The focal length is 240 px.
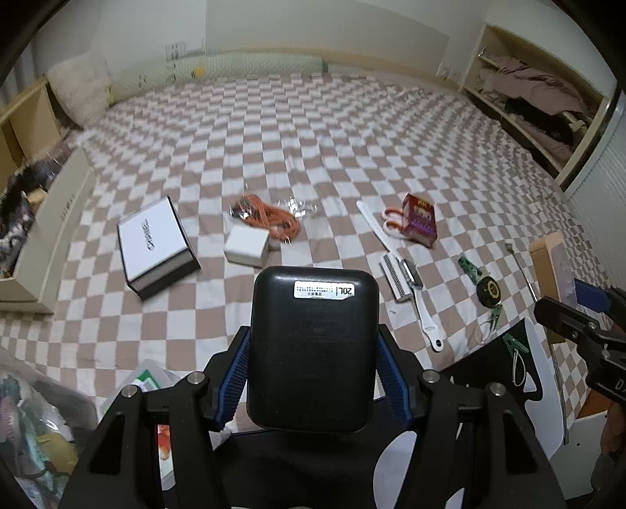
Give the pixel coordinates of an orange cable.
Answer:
[270, 219]

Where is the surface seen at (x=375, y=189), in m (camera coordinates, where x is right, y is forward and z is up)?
(0.119, 0.409, 0.142)

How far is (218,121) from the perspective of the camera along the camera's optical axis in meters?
0.486

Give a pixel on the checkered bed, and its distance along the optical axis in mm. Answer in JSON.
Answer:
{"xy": [313, 137], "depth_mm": 475}

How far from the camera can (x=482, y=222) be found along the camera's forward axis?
40.2cm

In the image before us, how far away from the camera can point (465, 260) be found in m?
0.337

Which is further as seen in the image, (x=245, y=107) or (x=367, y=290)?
(x=245, y=107)

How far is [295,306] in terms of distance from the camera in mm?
102

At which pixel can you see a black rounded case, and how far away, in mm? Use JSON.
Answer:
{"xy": [313, 344], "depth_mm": 98}

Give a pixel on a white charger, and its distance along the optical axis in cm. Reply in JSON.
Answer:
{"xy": [247, 250], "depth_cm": 28.9}

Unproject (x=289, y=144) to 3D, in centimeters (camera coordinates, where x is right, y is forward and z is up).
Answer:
(-4.2, 45.1, 25.6)

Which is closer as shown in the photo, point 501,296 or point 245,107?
point 501,296

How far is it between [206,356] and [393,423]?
21.9 cm

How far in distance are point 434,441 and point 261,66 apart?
1029mm

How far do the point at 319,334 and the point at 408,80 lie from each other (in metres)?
1.250

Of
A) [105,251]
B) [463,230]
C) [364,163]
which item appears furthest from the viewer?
[364,163]

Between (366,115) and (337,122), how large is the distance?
0.119 meters

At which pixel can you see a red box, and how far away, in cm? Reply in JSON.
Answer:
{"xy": [421, 219], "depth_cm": 34.7}

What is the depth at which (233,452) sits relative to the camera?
0.592ft

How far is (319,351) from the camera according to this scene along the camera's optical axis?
0.097 meters

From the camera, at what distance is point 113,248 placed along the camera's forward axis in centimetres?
28.8

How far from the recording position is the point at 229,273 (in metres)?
0.294
